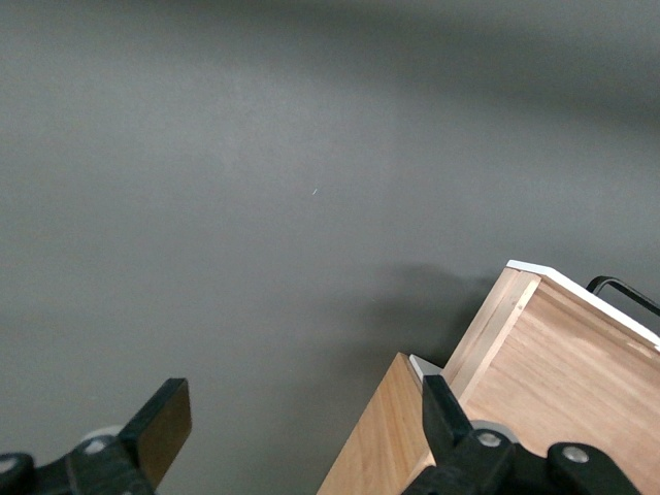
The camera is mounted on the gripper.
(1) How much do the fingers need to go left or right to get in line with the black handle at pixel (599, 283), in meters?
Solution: Right 0.290 m.
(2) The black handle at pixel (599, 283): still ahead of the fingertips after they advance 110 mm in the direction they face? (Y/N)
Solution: Y.
